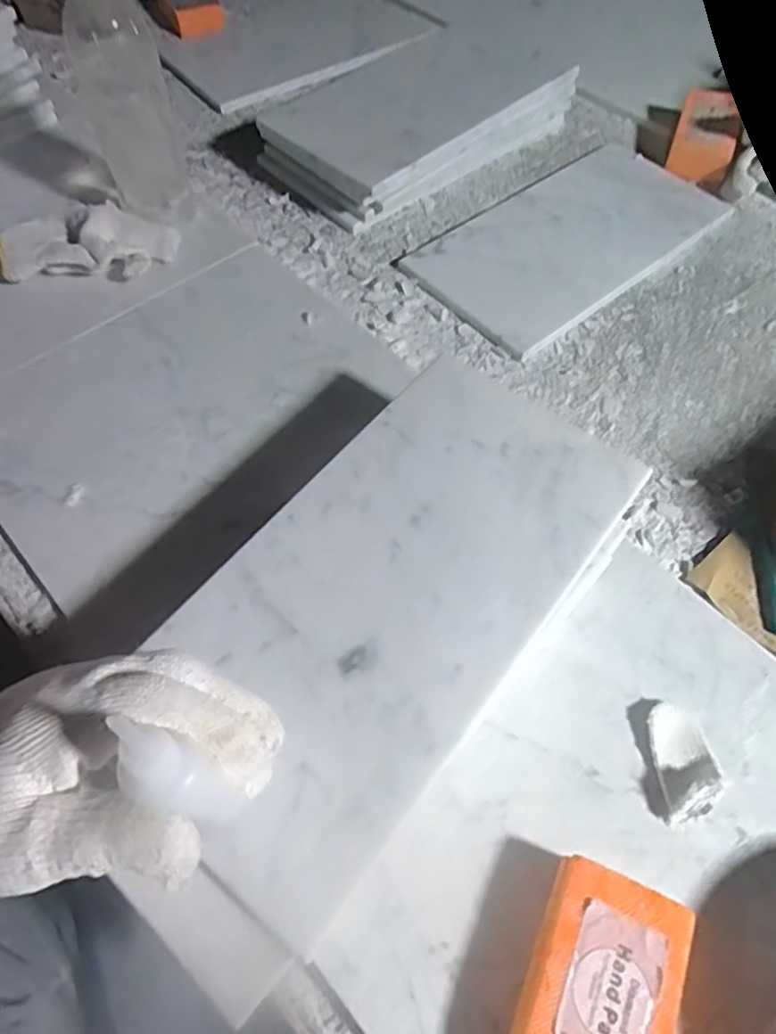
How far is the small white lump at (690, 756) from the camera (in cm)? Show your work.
Edge pixels: (667, 703), (694, 819)
True size ~ 6.5 cm
Size in the image = sqrt((694 - 667)**2 + (819 - 703)**2) = 119 px
Focal length ~ 640 px
Distance = focal length * true size / size in the image = 640 * 6.5 / 119 = 35.0 cm
